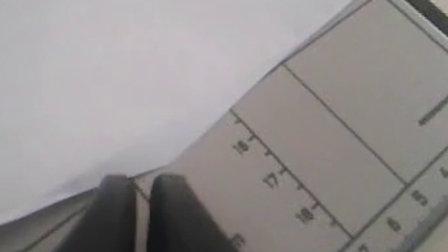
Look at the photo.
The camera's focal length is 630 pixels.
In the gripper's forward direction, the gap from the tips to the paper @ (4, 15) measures 42 mm.
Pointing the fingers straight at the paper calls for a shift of 33 mm to the left and 31 mm up.
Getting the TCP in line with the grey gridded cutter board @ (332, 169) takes 43 mm to the right and 0 mm up.
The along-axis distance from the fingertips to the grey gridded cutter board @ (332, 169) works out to 22 mm.
